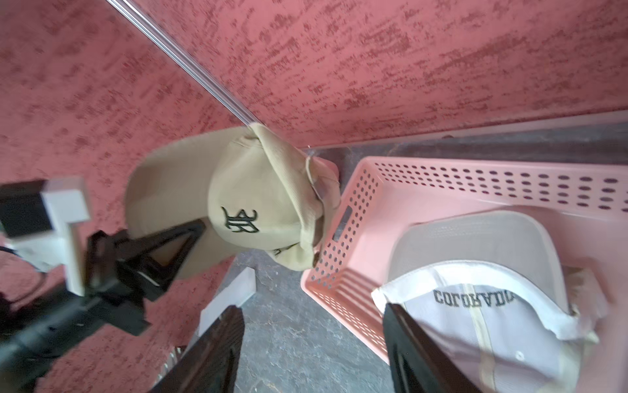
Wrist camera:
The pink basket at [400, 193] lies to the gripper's right.
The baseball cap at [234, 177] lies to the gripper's left.
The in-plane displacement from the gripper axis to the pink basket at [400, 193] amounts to 17 cm to the right and 10 cm down.
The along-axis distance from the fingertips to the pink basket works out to 32 cm.
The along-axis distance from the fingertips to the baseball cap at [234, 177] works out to 17 cm.
